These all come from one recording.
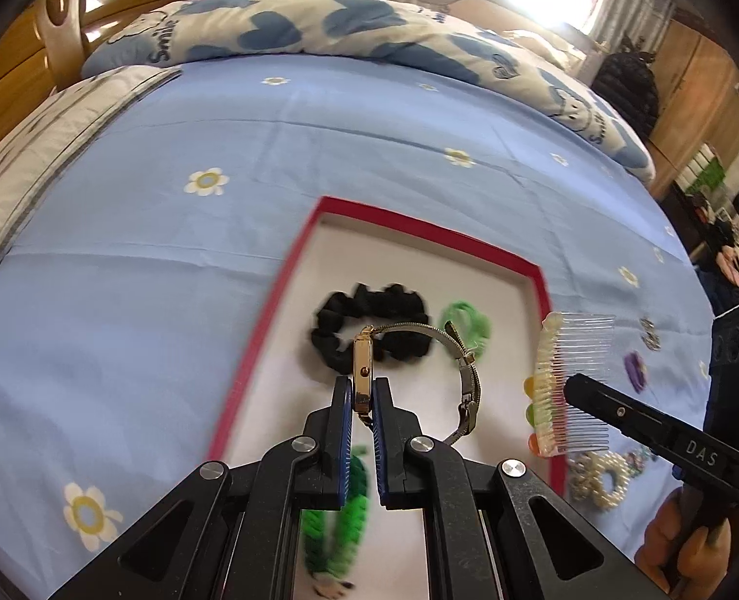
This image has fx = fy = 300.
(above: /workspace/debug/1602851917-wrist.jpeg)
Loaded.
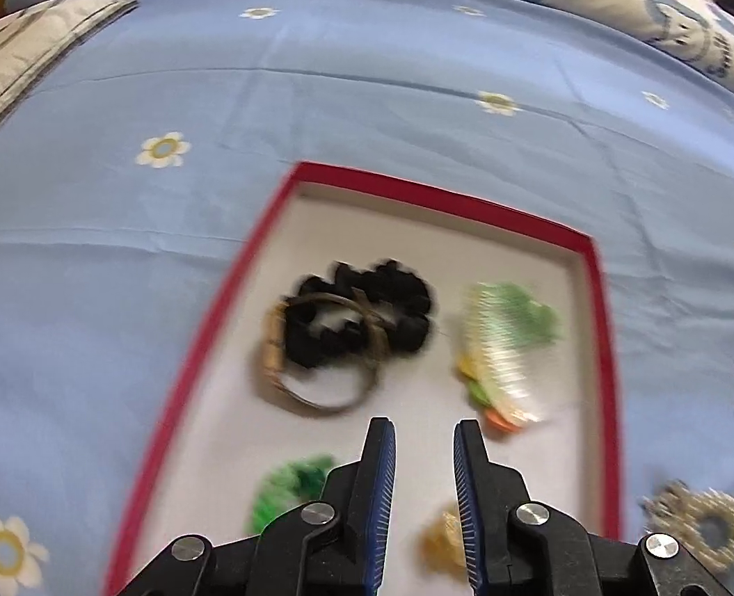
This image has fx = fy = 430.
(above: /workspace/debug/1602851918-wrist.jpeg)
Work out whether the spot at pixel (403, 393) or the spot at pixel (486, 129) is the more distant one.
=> The spot at pixel (486, 129).
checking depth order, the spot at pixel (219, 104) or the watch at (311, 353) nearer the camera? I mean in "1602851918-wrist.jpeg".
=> Going with the watch at (311, 353).
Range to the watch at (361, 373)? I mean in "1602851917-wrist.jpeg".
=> I'd estimate 11.7 centimetres.
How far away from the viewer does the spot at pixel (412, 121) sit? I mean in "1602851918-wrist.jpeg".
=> 36.0 centimetres, roughly.
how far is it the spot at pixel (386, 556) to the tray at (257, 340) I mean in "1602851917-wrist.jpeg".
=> 14.9 centimetres
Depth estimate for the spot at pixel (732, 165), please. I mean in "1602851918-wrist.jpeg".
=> Its depth is about 44.7 centimetres.
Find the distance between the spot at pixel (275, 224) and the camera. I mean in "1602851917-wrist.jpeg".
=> Looks like 24.2 centimetres.
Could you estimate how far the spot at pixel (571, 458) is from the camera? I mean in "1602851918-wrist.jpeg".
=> Depth: 20.0 centimetres.
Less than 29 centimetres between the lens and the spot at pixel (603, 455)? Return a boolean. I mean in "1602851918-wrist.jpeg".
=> True
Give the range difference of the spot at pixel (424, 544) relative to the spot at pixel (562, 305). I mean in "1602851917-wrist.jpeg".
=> Just about -13.9 centimetres.
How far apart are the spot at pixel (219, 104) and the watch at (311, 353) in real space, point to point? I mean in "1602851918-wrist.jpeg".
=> About 27.2 centimetres, straight-line.
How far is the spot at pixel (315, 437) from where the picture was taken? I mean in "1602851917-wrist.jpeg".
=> Close to 8.4 centimetres.
